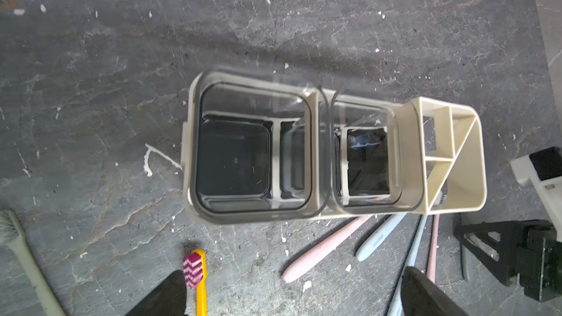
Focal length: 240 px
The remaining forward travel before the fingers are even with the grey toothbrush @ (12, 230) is 6 cm.
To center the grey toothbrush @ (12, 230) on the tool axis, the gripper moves 19 cm left and 3 cm down.
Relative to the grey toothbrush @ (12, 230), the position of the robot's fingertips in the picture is lower.
